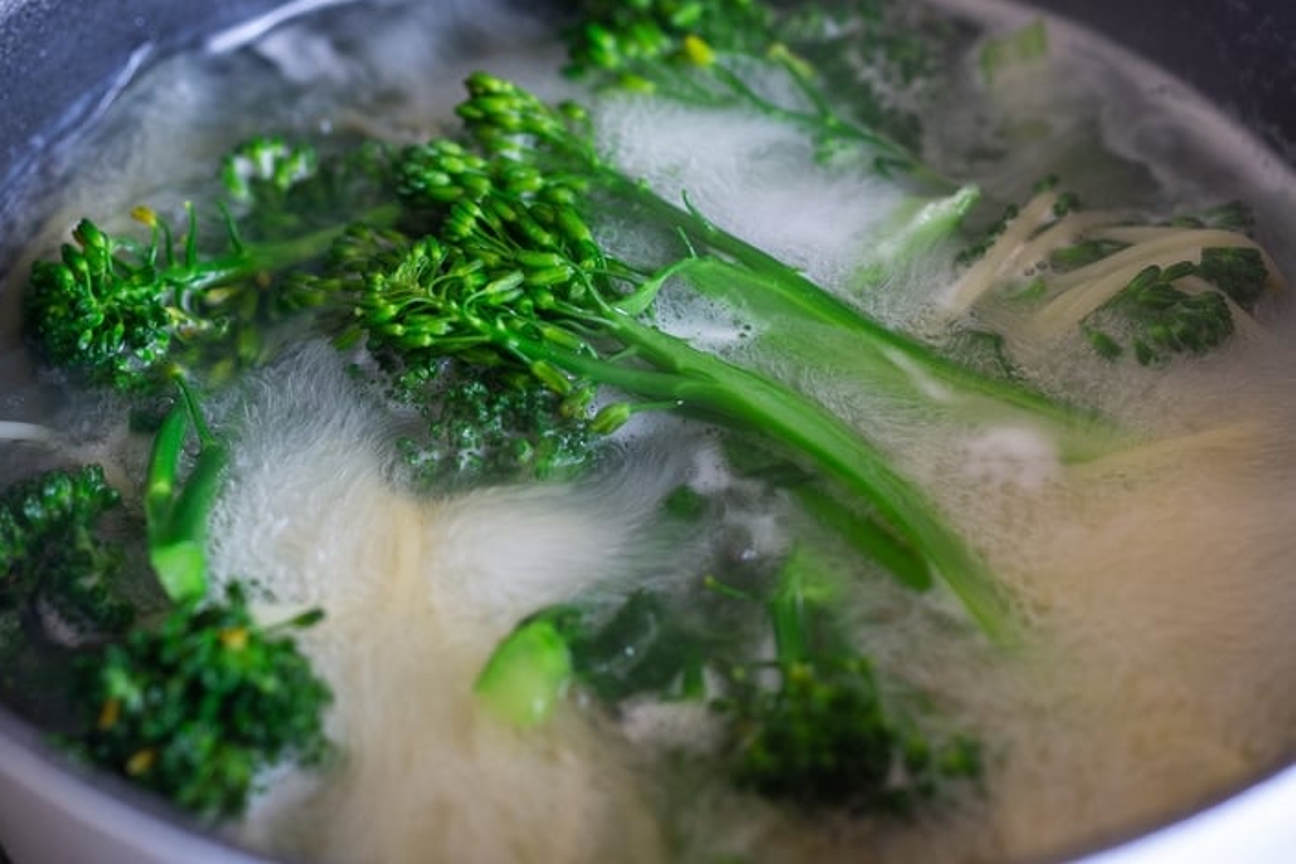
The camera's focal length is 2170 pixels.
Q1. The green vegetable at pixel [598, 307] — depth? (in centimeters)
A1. About 37.1 cm

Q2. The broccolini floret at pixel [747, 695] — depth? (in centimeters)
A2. About 33.6 cm

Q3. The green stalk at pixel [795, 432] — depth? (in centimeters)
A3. About 36.6 cm

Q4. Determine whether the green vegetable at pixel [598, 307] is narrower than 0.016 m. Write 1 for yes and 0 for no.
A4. 0

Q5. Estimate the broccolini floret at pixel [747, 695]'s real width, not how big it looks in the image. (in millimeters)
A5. About 36 mm

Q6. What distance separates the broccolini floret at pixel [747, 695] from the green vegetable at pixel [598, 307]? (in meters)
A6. About 0.074 m

